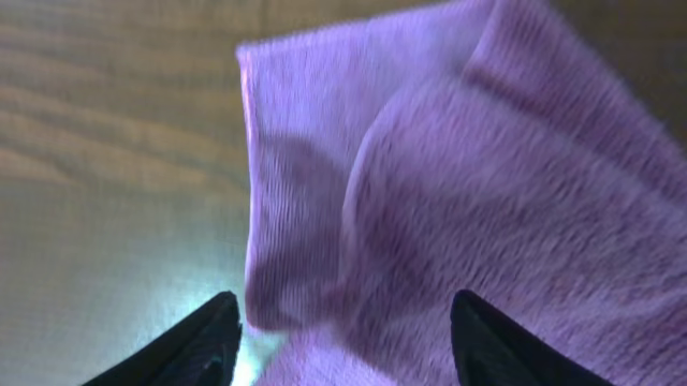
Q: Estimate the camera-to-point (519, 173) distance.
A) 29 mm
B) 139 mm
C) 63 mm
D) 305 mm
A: B) 139 mm
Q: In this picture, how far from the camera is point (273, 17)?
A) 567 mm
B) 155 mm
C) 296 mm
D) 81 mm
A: B) 155 mm
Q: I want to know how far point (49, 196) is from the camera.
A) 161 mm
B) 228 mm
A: A) 161 mm
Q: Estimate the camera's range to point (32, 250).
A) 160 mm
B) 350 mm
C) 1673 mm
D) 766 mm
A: A) 160 mm
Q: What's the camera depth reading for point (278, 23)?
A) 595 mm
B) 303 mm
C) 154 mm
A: C) 154 mm
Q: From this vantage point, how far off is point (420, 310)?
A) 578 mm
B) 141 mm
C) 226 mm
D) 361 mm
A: B) 141 mm
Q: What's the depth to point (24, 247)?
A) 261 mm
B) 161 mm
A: B) 161 mm
